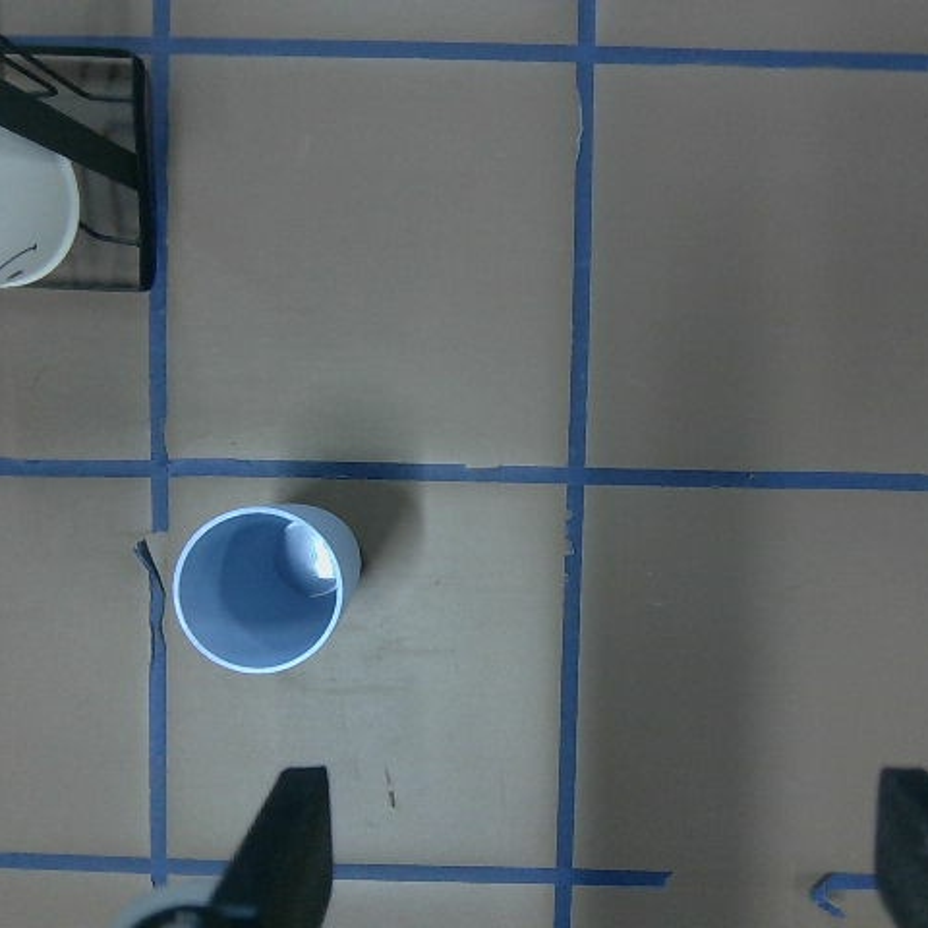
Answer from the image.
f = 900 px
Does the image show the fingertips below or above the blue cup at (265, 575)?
Below
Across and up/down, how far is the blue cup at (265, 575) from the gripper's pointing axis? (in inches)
Left: 6.5 in, then down: 1.7 in
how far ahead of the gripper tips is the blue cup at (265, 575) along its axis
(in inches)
13.7 in
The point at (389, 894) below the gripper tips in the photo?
Yes
